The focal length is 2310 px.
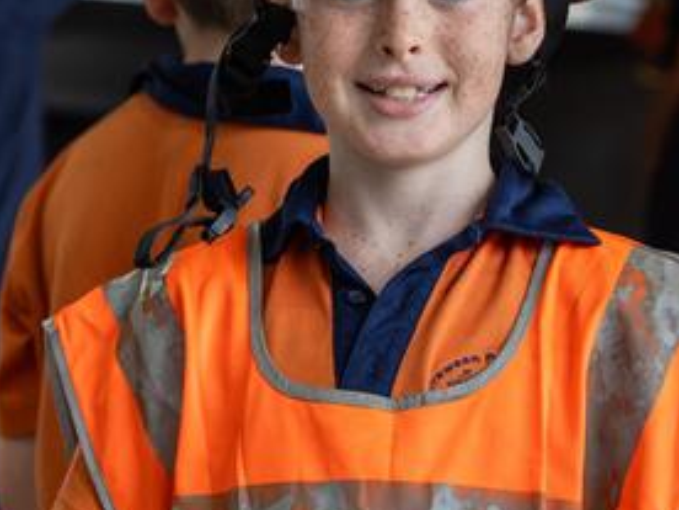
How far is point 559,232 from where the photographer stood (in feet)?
6.22

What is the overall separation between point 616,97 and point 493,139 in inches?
103

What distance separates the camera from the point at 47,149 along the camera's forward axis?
4720mm

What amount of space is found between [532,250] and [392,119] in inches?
6.4

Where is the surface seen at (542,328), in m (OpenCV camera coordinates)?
(0.16, 0.06, 1.84)

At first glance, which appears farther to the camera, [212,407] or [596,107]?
[596,107]

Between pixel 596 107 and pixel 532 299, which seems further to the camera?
pixel 596 107

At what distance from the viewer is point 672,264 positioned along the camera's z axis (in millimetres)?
1877

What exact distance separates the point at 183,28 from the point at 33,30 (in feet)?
3.45

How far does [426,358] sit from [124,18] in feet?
9.26

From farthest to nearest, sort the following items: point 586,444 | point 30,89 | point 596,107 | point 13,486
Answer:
point 596,107 → point 30,89 → point 13,486 → point 586,444

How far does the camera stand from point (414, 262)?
1.92 meters

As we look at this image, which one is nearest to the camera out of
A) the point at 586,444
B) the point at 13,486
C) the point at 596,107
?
the point at 586,444

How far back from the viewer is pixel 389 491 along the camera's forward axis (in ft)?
5.95

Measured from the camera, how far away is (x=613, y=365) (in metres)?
1.84

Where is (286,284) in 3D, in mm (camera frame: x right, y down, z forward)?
(-44, 25, 1949)

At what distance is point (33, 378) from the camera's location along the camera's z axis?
248cm

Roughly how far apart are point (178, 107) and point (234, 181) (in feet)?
0.48

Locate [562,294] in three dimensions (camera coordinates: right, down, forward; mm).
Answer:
(180, 32, 1871)

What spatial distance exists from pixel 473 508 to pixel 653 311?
21cm

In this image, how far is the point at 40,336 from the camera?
246 centimetres

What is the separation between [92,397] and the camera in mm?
1945
